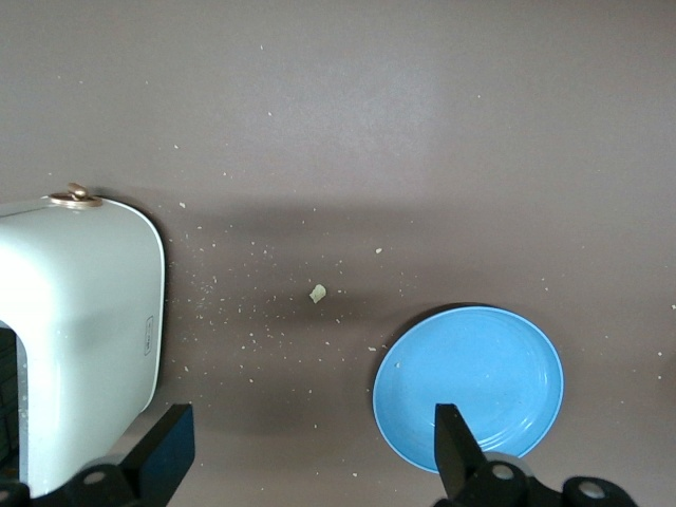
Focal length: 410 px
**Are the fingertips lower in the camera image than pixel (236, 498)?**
No.

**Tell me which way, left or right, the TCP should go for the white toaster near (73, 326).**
From what I can see, left.

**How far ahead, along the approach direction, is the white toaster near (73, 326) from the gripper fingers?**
Looks like 10 cm.

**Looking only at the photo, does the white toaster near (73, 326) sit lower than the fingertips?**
No.

